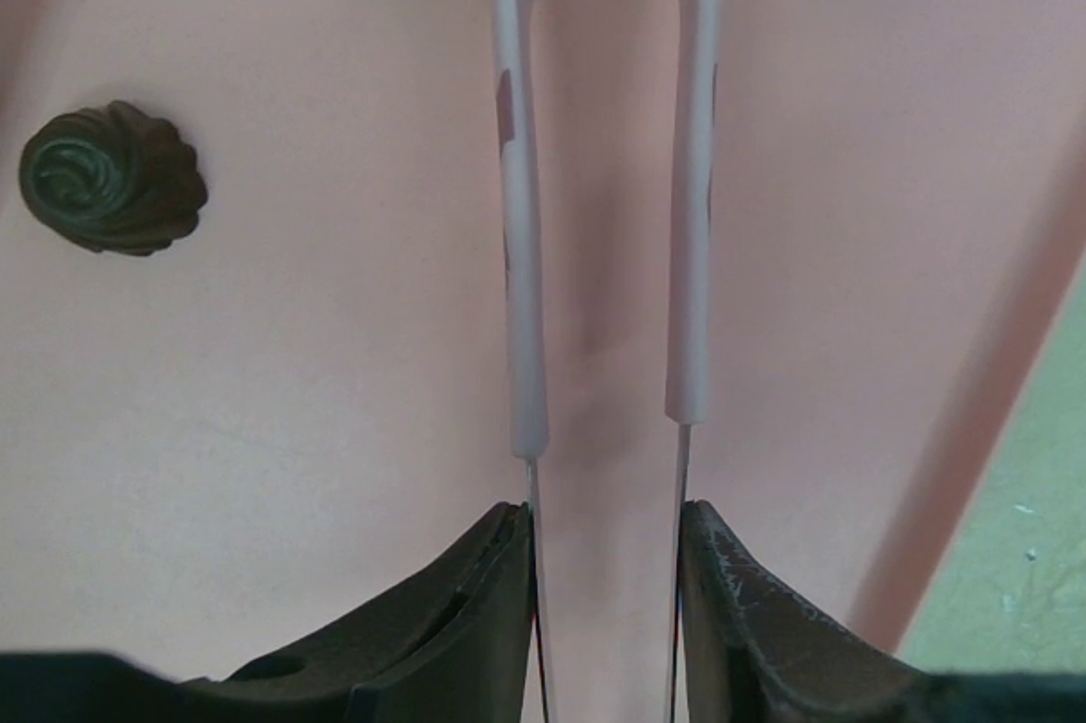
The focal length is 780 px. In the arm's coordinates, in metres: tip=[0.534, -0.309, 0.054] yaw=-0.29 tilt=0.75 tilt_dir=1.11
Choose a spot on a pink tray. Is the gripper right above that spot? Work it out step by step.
Pink tray: pixel (193, 430)
Going straight down, the gripper lands at: (593, 486)
Gap right in the image ~ -0.084 m
Gap up in the image ~ 0.015 m
Image right, in the arm's axes = (cos(yaw), sin(yaw)) = (cos(-0.29), sin(-0.29)) = (0.958, -0.286)
Image up, in the arm's axes = (-sin(yaw), cos(yaw)) = (0.286, 0.958)
Move = gap right * image right + gap up * image up = -0.084 * (0.958, -0.286) + 0.015 * (0.286, 0.958) = (-0.076, 0.038) m
New position = tip + move = (0.534, -0.309) + (-0.076, 0.038) = (0.458, -0.271) m
Length of the move = sqrt((-0.076)**2 + 0.038**2) = 0.085 m
Lined up (within 0.02 m)? 0.085 >= 0.02, so no
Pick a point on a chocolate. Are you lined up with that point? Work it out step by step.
Chocolate: pixel (112, 190)
Going straight down, the gripper lands at: (593, 486)
Gap right in the image ~ -0.089 m
Gap up in the image ~ 0.060 m
Image right, in the arm's axes = (cos(yaw), sin(yaw)) = (cos(-0.29), sin(-0.29)) = (0.958, -0.286)
Image up, in the arm's axes = (-sin(yaw), cos(yaw)) = (0.286, 0.958)
Move = gap right * image right + gap up * image up = -0.089 * (0.958, -0.286) + 0.060 * (0.286, 0.958) = (-0.068, 0.083) m
New position = tip + move = (0.534, -0.309) + (-0.068, 0.083) = (0.466, -0.226) m
Length of the move = sqrt((-0.068)**2 + 0.083**2) = 0.107 m
Lined up (within 0.02 m)? 0.107 >= 0.02, so no
